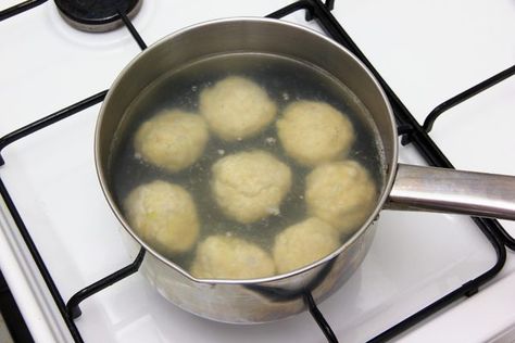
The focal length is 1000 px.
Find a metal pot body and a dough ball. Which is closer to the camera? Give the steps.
Metal pot body: at (263, 42), depth ≈ 67.1 cm
Dough ball: at (230, 259), depth ≈ 60.2 cm
Comparison: 60.2 < 67.1
Closer: dough ball
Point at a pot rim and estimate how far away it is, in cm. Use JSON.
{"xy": [276, 277], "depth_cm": 53.8}
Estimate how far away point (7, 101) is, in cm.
71.4
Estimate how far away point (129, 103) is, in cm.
66.0
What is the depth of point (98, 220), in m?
0.665
